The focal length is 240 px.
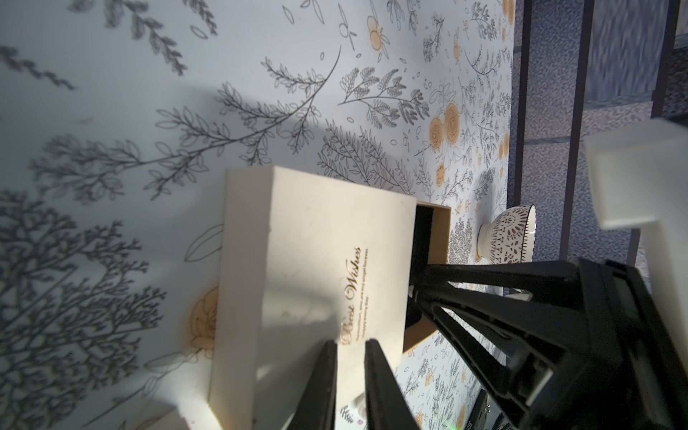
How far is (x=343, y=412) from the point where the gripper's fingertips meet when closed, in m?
0.099

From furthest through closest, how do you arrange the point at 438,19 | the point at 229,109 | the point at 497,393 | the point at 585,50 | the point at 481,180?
the point at 585,50 > the point at 481,180 > the point at 438,19 > the point at 497,393 > the point at 229,109

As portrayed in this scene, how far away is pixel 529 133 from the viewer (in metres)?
0.496

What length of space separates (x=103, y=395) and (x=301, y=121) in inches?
4.63

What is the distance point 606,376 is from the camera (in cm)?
9.6

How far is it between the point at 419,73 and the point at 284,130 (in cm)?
14.2

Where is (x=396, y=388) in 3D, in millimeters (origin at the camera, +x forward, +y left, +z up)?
(70, -15, -48)

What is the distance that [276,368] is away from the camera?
0.254 feet

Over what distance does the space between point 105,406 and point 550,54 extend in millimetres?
676

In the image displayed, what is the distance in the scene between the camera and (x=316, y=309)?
87 mm

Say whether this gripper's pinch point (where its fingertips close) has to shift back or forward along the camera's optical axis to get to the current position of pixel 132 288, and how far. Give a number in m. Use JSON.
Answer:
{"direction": "back", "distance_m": 0.017}

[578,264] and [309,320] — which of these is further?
[578,264]

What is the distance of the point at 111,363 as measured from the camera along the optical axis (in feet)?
0.248

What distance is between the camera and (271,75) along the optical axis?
0.105 meters

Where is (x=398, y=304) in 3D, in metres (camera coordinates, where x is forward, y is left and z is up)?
(0.130, -0.028, -0.046)

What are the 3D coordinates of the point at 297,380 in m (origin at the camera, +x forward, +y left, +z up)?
(0.084, 0.017, -0.054)

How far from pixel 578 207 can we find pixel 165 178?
0.640 meters

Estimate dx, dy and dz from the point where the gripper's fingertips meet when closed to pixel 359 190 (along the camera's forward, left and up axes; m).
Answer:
(0.003, -0.005, 0.059)

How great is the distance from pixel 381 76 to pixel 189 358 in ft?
0.576

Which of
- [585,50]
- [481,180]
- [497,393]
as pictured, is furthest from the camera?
[585,50]

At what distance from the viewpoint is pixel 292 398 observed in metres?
0.083

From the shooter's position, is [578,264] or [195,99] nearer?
[195,99]

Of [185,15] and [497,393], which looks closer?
[185,15]

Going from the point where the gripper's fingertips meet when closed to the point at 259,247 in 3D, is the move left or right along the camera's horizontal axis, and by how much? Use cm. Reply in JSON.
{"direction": "left", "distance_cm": 2.7}

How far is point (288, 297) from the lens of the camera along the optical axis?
0.257 ft

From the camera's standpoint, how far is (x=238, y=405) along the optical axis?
0.079 metres

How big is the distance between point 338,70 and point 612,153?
122 mm
